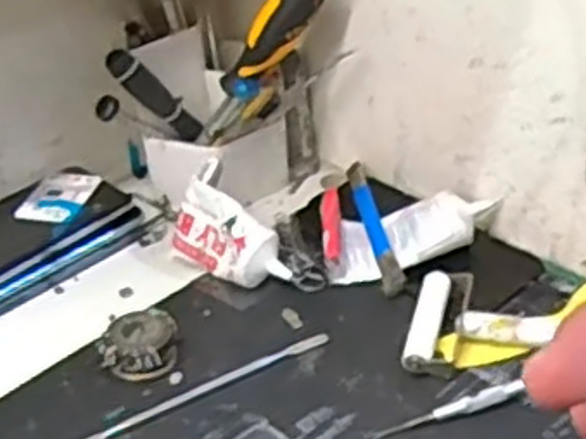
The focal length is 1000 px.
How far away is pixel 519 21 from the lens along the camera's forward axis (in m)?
0.56

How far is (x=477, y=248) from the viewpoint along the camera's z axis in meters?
0.64

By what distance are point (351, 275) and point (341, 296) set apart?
0.02 meters

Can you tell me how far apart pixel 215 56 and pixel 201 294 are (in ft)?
0.62

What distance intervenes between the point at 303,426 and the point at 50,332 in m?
0.17

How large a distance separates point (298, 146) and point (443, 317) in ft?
0.66

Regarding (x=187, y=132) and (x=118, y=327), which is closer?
(x=118, y=327)

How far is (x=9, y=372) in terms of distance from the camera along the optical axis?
0.57m

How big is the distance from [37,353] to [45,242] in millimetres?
79

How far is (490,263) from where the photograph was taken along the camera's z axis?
632 millimetres

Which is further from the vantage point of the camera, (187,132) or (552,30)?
(187,132)

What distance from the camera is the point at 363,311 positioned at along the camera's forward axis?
593mm

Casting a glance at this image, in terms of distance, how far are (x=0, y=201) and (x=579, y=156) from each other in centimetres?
37.5

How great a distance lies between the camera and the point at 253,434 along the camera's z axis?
52.3 cm

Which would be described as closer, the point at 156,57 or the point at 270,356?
the point at 270,356

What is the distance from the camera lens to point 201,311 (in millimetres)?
609

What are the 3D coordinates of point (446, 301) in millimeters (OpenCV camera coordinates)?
(89, 47, 581)

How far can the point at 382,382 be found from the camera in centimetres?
55.2

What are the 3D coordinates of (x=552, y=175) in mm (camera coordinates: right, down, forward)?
(151, -26, 594)

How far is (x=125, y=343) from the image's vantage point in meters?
0.55

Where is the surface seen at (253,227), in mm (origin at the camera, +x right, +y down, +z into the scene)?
(-24, 5, 607)
